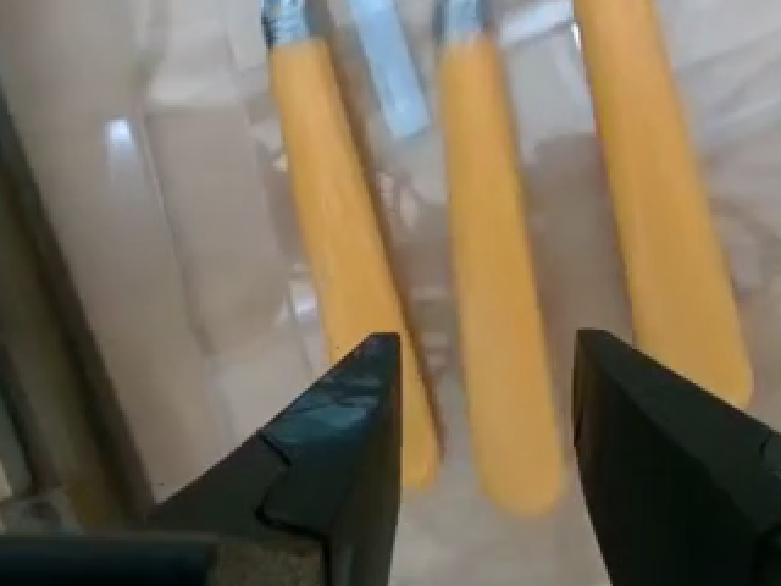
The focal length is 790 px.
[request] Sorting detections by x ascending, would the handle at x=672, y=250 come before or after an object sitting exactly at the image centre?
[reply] after
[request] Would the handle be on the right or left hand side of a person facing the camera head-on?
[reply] left
